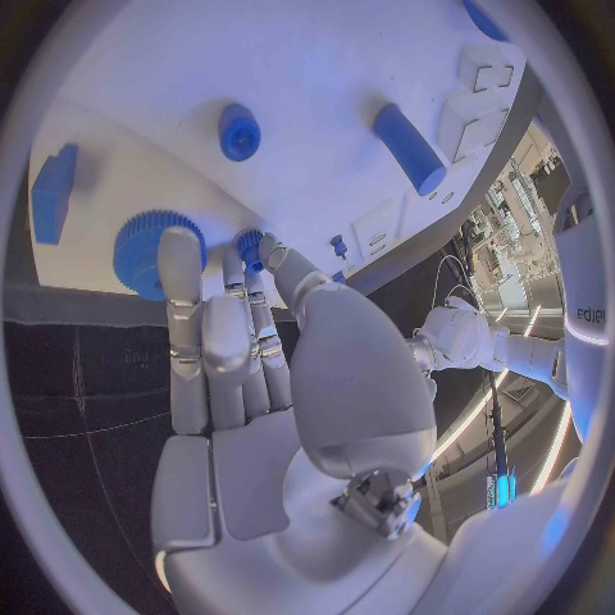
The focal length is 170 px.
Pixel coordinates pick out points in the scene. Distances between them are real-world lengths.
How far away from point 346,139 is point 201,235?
98mm

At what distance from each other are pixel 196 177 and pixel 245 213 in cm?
4.0

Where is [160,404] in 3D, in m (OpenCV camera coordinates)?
(-0.521, 0.285, 0.479)

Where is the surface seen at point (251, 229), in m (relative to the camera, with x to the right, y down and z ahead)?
(-0.037, -0.046, 0.121)

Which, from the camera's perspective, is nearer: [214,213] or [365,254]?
[214,213]

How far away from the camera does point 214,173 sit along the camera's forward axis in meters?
0.063

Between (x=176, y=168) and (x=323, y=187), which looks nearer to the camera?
(x=176, y=168)

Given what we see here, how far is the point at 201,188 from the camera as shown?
0.075 m

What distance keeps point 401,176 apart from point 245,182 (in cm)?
13.3

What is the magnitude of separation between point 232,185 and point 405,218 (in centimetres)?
21.5

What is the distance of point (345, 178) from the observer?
0.343 feet

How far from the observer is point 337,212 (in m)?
0.140

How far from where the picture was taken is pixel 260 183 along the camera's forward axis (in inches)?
3.17

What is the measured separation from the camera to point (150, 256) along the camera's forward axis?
0.078m

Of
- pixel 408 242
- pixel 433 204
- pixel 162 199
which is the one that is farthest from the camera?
pixel 408 242

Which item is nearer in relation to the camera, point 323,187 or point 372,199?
point 323,187

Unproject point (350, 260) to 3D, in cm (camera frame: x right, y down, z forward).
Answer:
(7.5, -5.8, 26.1)

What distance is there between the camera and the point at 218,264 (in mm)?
136

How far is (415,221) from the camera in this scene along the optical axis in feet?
0.705

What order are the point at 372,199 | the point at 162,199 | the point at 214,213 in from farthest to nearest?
1. the point at 372,199
2. the point at 214,213
3. the point at 162,199

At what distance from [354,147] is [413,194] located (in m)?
0.115

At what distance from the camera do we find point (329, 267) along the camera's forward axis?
25.1 cm

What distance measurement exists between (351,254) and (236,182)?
0.197m
